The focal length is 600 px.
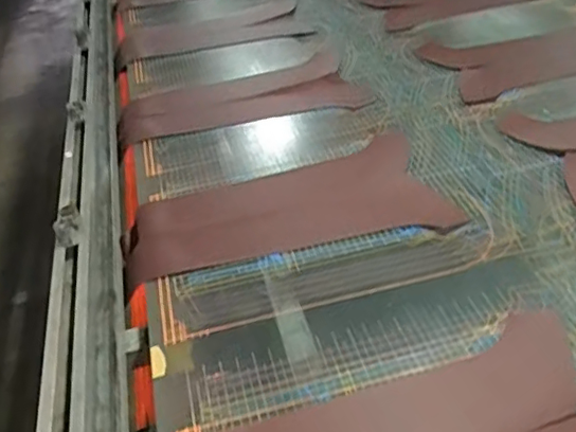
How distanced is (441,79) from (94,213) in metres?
0.77

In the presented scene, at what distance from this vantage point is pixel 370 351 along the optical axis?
702 mm

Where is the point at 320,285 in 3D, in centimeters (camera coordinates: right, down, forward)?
(4.3, 9.2, 80.0)

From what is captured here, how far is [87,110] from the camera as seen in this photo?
3.959ft

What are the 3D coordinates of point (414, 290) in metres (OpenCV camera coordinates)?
(0.163, 0.096, 0.777)

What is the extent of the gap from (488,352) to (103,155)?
799mm

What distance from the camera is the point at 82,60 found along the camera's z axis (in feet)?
4.91

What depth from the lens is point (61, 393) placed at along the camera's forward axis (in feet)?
2.25

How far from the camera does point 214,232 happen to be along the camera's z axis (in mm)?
872

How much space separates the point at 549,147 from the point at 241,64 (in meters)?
0.75

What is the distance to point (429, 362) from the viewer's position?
68.5 centimetres

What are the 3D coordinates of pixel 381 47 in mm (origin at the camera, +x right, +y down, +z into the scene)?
(229, -413, 1478)

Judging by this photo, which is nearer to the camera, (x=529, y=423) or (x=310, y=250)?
(x=529, y=423)

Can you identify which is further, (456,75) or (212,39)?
(212,39)

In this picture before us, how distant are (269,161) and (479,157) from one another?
0.36m

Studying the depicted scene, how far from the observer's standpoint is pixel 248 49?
1509mm

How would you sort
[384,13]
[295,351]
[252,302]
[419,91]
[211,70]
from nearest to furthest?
[295,351] < [252,302] < [419,91] < [211,70] < [384,13]

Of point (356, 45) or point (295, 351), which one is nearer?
point (295, 351)

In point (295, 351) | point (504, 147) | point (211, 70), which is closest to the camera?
point (295, 351)

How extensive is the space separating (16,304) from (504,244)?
1405 mm

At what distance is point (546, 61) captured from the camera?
132.3cm

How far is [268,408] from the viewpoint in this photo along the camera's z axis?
2.153 feet

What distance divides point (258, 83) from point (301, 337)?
2.390ft
